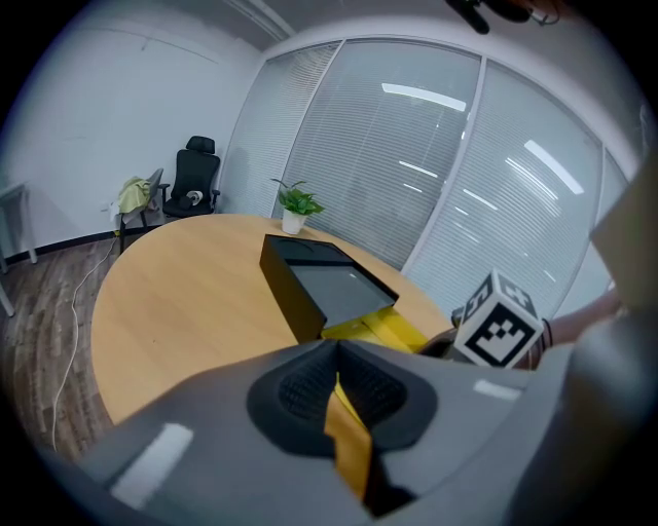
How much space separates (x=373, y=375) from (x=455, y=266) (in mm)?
931

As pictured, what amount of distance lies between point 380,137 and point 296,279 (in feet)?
3.291

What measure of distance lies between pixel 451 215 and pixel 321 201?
79.7 centimetres

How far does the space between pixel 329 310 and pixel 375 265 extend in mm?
567

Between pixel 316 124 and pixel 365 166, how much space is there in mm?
530

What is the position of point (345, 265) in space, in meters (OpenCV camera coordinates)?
(0.035, 0.010, 0.373)

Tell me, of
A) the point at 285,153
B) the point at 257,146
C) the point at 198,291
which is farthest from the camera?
the point at 257,146

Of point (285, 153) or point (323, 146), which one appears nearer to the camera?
point (323, 146)

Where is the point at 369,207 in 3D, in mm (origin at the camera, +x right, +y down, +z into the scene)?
(227, -325, 882)

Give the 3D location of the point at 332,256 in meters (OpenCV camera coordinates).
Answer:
(0.003, -0.012, 0.362)

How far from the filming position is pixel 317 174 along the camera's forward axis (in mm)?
984

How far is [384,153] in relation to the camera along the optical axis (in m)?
0.775

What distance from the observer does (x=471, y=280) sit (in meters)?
0.688

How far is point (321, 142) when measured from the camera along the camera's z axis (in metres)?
0.922

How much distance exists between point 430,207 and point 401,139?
43.1 cm

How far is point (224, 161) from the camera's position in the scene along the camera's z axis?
4.741 feet

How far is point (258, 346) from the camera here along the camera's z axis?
0.597ft

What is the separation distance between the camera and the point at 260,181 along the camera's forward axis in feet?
4.016

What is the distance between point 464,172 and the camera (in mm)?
604

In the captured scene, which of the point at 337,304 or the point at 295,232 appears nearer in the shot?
the point at 337,304

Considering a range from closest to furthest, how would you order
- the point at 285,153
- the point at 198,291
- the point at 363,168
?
1. the point at 198,291
2. the point at 363,168
3. the point at 285,153

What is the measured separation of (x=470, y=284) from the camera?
2.274 ft

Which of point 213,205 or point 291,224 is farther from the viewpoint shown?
point 213,205
